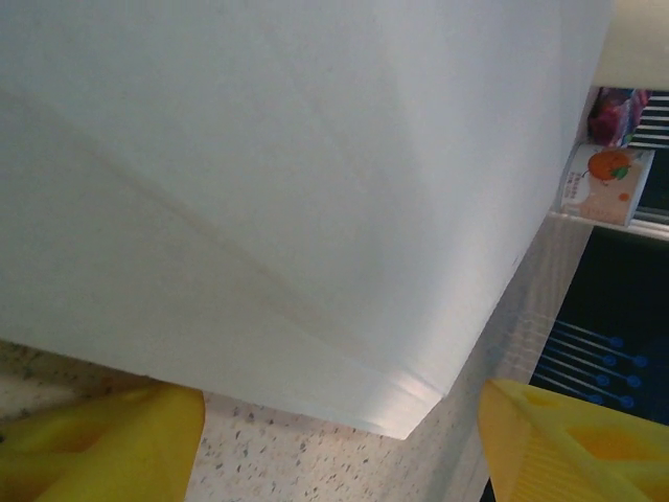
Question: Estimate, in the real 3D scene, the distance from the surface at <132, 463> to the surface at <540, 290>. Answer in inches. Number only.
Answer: 19.6

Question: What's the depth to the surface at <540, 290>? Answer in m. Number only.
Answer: 0.478

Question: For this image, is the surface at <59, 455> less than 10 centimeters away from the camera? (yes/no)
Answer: Yes.

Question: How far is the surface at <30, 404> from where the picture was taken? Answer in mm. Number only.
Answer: 75

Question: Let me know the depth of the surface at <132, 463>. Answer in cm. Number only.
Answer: 6.4

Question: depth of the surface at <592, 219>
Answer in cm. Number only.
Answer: 40.0

